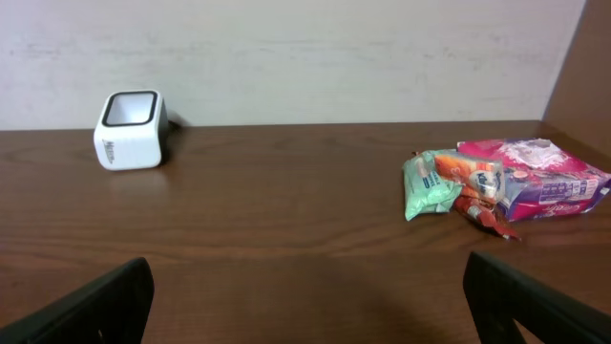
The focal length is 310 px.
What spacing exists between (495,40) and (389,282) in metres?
0.510

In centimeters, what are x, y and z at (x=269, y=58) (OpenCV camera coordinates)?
(-5.8, -19.6, 54.1)

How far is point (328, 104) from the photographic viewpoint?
59.7 centimetres

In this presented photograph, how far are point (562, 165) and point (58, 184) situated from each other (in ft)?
2.175

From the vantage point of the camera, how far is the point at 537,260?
320 millimetres

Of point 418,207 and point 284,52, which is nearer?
point 418,207

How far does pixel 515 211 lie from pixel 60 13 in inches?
27.68

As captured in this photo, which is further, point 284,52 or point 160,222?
point 284,52

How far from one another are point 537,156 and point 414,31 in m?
0.290

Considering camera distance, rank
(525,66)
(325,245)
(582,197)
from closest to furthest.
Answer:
(325,245) < (582,197) < (525,66)

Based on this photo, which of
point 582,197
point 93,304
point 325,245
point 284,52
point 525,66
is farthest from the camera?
point 525,66

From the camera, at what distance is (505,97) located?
0.622m

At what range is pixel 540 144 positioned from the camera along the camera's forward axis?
0.409m

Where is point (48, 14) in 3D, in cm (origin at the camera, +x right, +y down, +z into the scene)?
(-39.6, -24.3, 47.8)

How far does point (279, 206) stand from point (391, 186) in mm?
162

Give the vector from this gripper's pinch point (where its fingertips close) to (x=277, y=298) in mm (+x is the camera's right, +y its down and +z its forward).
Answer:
(-23, 81, 185)

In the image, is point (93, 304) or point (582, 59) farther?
point (582, 59)

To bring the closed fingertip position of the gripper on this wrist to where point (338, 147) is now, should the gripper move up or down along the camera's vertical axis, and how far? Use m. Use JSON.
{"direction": "up", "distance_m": 0.075}

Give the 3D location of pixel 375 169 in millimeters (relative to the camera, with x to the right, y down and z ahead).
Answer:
(112, -2, 475)

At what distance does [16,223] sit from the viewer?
14.26 inches

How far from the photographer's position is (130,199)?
40.5 cm

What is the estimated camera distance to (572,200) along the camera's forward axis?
361 mm

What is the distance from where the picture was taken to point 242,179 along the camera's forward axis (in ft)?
1.471

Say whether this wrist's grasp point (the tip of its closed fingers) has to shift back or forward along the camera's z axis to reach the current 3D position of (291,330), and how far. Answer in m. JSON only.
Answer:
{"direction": "forward", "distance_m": 0.160}

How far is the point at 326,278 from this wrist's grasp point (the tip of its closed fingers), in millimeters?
217

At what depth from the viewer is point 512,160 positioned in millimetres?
381

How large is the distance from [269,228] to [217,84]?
321mm
